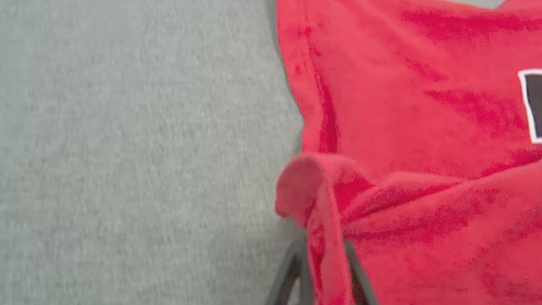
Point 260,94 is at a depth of 21.7cm.
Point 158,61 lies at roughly 22.5cm from the camera.
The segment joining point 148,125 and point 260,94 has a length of 5.5cm.
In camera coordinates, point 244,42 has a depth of 24.4cm.
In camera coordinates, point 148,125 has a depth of 19.5cm.
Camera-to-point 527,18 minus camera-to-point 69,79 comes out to 3.2cm.
